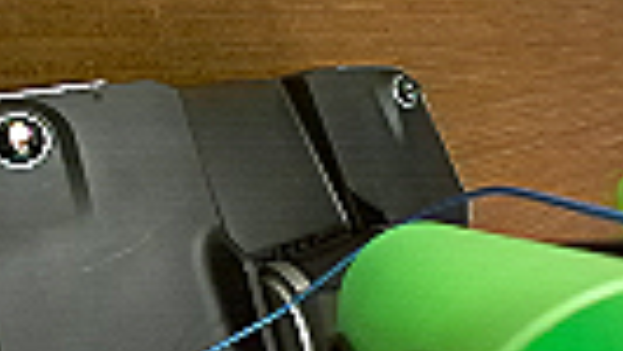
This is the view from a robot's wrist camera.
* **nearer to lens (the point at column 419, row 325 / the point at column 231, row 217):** point at column 419, row 325
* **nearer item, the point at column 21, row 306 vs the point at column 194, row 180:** point at column 21, row 306
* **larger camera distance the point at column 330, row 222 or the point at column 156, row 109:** point at column 330, row 222
